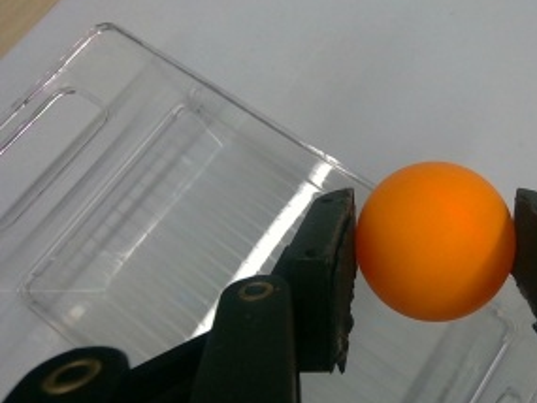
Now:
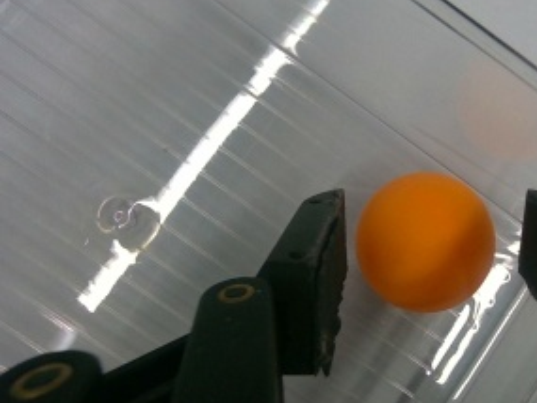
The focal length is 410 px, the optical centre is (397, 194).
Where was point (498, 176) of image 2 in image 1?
hidden
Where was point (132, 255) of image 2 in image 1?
hidden
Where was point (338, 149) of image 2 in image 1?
hidden
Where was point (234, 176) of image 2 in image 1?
hidden
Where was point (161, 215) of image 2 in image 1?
hidden
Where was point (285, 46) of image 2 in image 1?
hidden
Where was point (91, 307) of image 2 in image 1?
hidden
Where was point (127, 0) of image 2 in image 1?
[262, 183]
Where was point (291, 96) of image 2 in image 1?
hidden
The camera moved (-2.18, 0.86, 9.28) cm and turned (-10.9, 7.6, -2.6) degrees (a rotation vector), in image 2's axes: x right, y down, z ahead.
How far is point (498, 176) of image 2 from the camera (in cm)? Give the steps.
Match in image 1: hidden, so can't triangulate
Depth by eye ≈ 14.7 cm
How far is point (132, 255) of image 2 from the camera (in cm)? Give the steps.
Match in image 1: hidden, so can't triangulate
Depth by eye ≈ 13.0 cm
